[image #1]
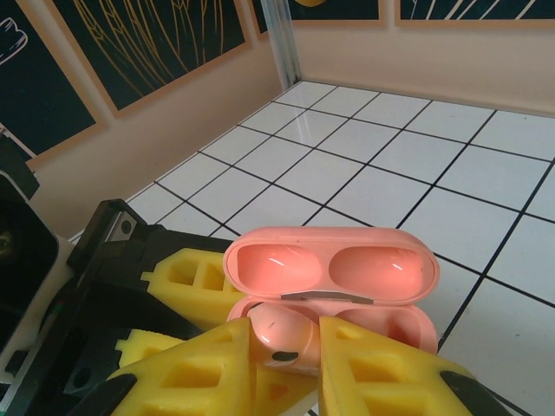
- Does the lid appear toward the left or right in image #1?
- Right.
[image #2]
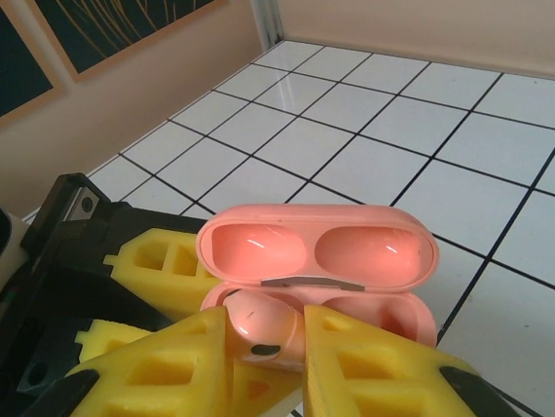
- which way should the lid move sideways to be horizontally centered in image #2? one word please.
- Left.
